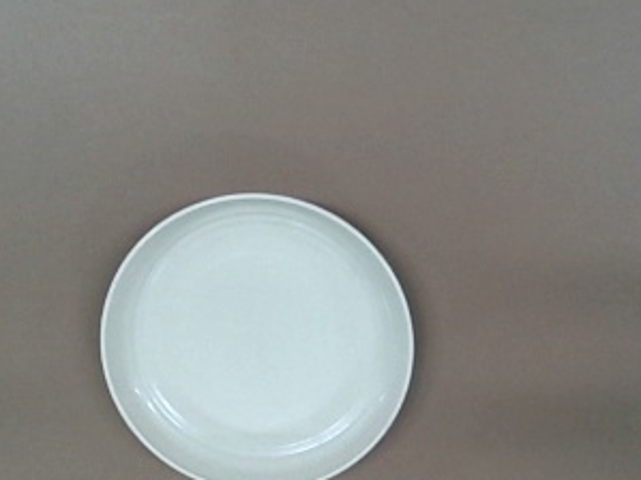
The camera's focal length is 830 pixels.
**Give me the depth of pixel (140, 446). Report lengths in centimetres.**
56.4

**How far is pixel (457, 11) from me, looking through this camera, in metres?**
0.504

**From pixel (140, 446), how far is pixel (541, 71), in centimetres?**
35.9

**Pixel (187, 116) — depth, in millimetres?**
523

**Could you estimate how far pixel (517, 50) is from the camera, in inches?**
19.9

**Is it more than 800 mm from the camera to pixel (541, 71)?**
No.

